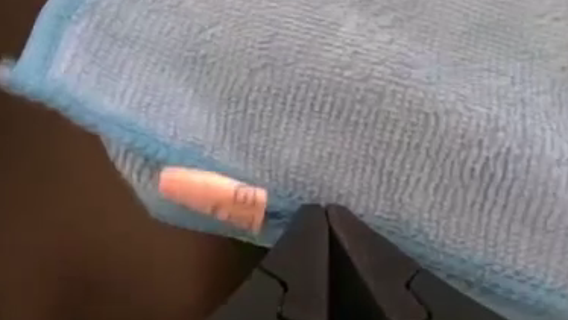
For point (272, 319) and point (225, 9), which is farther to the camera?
point (225, 9)

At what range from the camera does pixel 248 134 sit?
111mm

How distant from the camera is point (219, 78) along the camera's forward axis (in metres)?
0.112

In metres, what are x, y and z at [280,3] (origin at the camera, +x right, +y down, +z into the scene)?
(-0.001, -0.036, 0.114)

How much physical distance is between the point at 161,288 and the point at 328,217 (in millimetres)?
40

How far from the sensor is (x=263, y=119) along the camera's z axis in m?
0.111

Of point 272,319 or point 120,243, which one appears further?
point 120,243

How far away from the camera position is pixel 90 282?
0.105 meters

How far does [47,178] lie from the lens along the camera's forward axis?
10.6cm

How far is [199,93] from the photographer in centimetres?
11.1

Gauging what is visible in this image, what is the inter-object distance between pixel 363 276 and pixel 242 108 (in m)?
0.052

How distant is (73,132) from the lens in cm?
11.0

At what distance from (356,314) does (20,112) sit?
3.35 inches

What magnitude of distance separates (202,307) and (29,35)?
7.4 centimetres

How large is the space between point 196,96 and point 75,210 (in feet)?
0.119

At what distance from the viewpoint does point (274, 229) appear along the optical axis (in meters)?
0.108

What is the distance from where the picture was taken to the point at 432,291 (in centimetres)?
6.8

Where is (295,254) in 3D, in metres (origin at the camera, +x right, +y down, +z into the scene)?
(0.002, 0.015, 0.080)

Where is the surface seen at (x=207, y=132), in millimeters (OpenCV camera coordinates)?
(-17, -6, 110)

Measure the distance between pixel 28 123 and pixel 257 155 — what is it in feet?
0.167
